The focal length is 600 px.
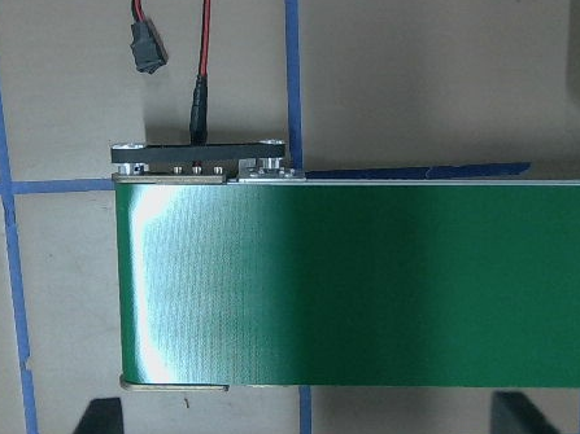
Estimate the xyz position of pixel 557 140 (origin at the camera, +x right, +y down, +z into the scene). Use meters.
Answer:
(0.212, -0.061, 0.489)

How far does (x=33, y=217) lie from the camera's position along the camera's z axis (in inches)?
19.25

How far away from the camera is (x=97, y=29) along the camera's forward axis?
459 mm

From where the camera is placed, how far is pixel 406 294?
0.43m

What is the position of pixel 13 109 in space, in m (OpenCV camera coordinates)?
(-0.223, -0.087, 0.470)

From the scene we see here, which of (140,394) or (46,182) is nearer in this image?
(46,182)

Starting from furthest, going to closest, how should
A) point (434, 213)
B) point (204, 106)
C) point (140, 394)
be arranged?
point (140, 394), point (204, 106), point (434, 213)

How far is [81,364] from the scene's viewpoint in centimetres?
51.7

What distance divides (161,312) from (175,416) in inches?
5.66

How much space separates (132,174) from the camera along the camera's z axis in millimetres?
415

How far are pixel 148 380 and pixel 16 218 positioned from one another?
0.18 meters

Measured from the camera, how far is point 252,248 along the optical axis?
16.72 inches

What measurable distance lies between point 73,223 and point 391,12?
307 millimetres

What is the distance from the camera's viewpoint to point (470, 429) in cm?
53.8

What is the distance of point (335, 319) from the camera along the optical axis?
43.6 centimetres

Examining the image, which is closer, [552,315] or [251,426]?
[552,315]

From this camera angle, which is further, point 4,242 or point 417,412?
point 417,412

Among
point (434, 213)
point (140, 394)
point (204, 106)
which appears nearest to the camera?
point (434, 213)

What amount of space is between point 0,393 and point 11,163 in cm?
20.4

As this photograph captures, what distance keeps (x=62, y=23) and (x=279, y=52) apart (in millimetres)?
172

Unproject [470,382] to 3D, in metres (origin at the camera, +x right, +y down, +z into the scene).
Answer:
(0.129, 0.119, 0.447)

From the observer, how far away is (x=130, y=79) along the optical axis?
468 mm

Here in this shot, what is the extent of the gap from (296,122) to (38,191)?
0.719ft
